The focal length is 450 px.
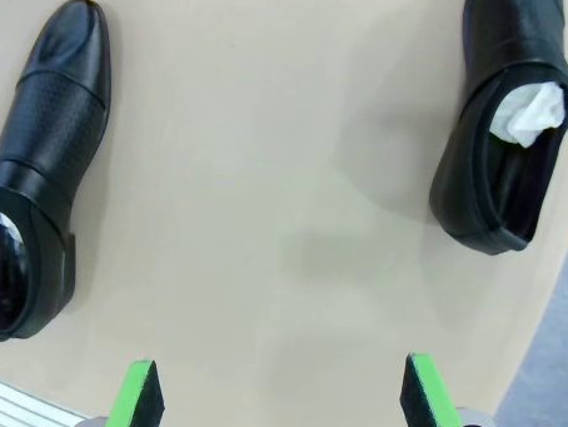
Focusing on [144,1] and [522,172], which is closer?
[522,172]

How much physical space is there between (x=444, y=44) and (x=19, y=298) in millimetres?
383

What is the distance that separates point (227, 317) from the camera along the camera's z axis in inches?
14.89

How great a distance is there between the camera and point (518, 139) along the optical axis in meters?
0.289

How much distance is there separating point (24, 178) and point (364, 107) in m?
0.257

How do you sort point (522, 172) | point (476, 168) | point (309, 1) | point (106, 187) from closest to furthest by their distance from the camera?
point (476, 168)
point (522, 172)
point (309, 1)
point (106, 187)

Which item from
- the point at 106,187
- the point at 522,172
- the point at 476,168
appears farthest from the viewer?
the point at 106,187

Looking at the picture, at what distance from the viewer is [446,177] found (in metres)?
0.308

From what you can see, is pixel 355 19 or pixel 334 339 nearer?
pixel 355 19

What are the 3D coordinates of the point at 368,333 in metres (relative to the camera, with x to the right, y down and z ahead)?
(0.073, 0.102, 0.377)

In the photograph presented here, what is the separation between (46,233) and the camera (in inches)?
11.65

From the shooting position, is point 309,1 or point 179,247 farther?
point 179,247

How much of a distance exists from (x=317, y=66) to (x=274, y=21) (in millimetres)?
49

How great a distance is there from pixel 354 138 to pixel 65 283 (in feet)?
0.873

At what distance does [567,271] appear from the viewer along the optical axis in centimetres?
125.7

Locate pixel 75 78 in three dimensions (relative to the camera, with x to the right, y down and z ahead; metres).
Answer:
(-0.155, -0.103, 0.306)

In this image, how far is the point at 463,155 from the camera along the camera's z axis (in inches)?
11.02

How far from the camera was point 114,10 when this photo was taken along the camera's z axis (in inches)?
13.21

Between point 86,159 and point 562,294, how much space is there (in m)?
1.444

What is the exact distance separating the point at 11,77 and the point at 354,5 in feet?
0.992

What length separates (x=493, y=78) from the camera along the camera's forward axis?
0.263m

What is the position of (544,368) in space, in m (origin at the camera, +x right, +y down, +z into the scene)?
(0.893, 0.515, 1.308)

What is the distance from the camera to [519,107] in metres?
0.267
